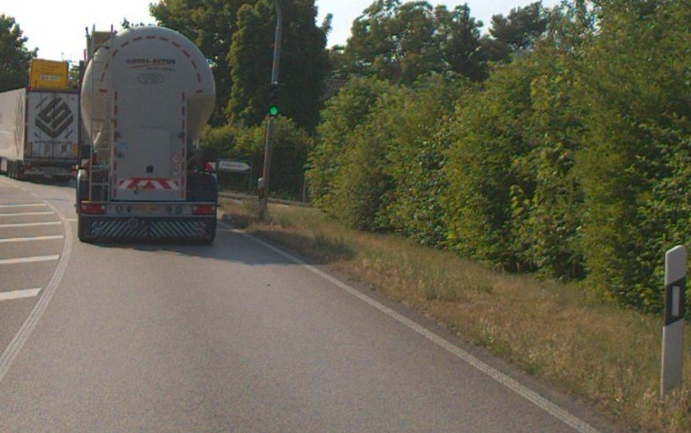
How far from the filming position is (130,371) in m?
10.1

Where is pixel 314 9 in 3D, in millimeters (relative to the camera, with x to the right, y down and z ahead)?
(-1440, -9217, 65366)

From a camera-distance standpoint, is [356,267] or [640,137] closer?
[640,137]

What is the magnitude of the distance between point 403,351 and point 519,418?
9.84ft

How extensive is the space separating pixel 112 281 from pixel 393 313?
176 inches

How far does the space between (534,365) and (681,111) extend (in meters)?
5.32

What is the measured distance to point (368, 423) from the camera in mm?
8364

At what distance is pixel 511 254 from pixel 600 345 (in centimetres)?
976

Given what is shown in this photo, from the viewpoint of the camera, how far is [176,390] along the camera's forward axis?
9243mm

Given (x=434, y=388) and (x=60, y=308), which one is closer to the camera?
(x=434, y=388)

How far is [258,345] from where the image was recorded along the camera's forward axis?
38.3ft

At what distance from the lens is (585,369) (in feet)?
34.1

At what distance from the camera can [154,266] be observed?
19.9m

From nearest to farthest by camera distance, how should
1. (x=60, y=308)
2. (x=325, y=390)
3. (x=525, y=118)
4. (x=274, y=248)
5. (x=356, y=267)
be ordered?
(x=325, y=390) < (x=60, y=308) < (x=356, y=267) < (x=525, y=118) < (x=274, y=248)

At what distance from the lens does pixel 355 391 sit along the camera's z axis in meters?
9.46

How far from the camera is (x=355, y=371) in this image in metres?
10.5

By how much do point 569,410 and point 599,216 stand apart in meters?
7.07

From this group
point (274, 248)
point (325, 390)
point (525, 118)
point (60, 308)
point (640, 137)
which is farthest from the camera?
point (274, 248)

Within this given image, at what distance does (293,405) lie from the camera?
885 cm

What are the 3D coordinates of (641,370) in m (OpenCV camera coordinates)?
(1.99, 0.98, 9.73)

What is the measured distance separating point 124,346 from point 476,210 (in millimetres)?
11779

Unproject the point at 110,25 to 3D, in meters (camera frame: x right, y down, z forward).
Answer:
(-4.17, -3.23, 24.46)

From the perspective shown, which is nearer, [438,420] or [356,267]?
[438,420]
